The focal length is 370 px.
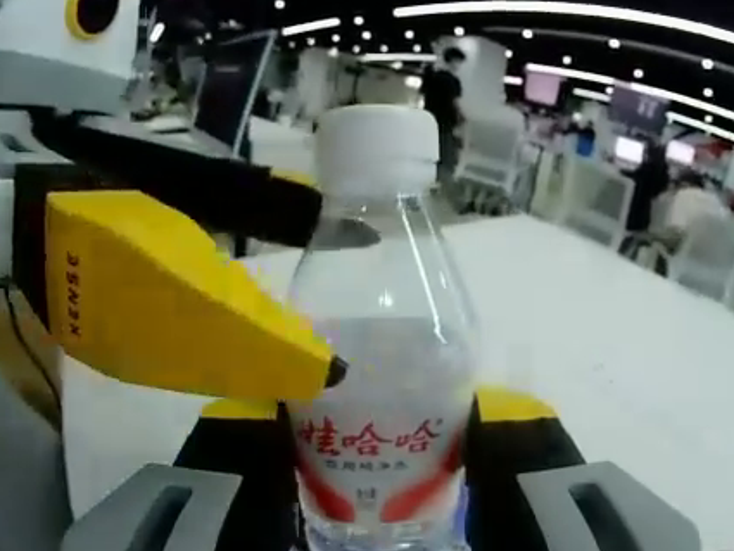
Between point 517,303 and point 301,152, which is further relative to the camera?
point 301,152

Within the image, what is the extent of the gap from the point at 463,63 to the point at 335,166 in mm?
3738

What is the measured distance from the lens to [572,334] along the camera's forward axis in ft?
1.684

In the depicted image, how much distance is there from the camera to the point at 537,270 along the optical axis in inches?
28.68

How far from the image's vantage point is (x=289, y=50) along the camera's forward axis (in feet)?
14.189

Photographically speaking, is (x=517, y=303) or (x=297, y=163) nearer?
(x=517, y=303)

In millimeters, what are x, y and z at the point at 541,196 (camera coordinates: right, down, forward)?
(1780, -771, 3375)

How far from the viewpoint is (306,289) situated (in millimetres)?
89

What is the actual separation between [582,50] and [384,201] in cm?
564.6

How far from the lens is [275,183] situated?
0.131 meters

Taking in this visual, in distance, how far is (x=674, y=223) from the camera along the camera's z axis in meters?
1.482

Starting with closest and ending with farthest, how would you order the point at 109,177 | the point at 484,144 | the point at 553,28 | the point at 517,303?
the point at 109,177 → the point at 517,303 → the point at 484,144 → the point at 553,28

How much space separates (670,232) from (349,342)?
2.223 metres

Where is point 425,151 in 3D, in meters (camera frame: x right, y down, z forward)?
(0.014, -0.030, 0.085)

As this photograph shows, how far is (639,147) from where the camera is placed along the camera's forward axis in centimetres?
237.6

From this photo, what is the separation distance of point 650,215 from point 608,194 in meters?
0.317

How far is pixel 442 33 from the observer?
4310 millimetres

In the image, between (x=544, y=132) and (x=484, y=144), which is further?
(x=544, y=132)

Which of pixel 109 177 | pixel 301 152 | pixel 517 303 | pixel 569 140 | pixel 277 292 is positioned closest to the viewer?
pixel 109 177

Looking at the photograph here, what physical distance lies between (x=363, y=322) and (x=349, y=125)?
0.152 feet

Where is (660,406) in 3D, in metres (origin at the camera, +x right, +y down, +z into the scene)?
(0.390, 0.196, 0.355)

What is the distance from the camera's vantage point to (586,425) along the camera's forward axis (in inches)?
13.48

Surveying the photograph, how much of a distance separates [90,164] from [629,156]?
11.415 ft
